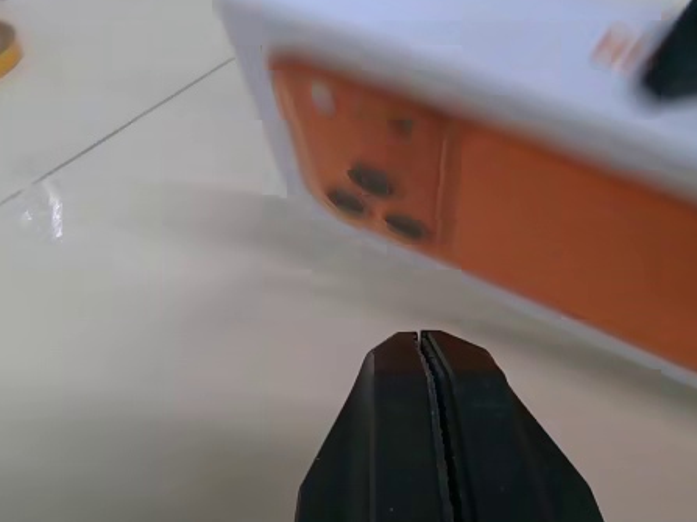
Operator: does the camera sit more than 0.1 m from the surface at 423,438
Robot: No
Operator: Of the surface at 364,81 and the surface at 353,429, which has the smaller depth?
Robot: The surface at 353,429
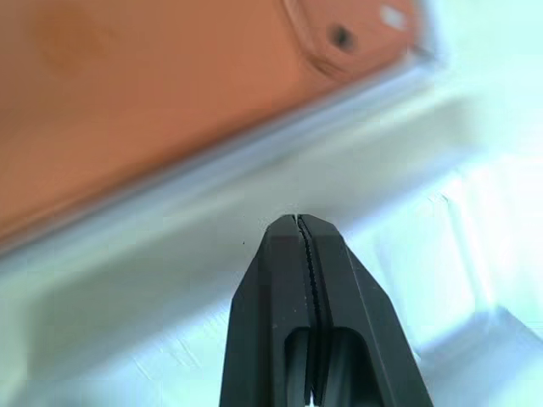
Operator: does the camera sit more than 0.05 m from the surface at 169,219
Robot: Yes
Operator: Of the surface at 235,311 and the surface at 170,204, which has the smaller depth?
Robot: The surface at 235,311
